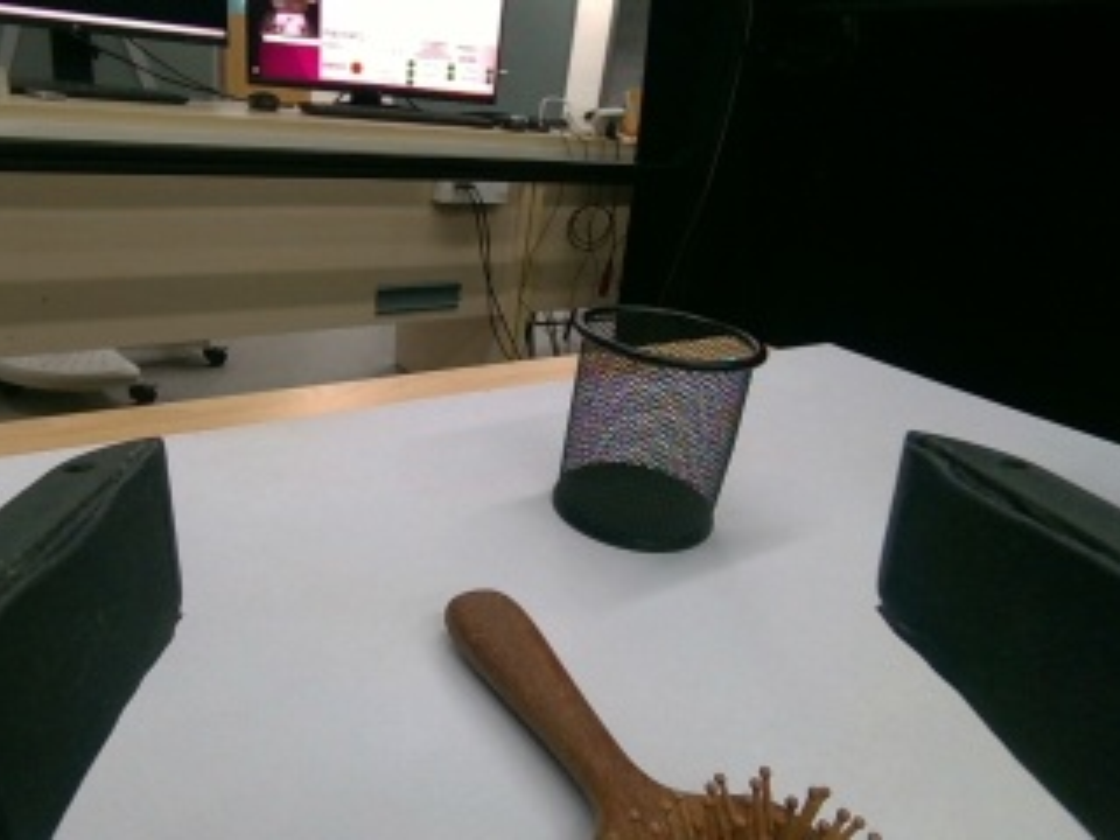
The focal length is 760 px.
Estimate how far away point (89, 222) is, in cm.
130.5
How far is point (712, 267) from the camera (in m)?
1.534
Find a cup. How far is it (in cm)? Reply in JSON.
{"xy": [666, 362], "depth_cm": 32.3}
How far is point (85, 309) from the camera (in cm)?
136.7
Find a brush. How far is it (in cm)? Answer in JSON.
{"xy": [589, 757], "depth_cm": 22.7}
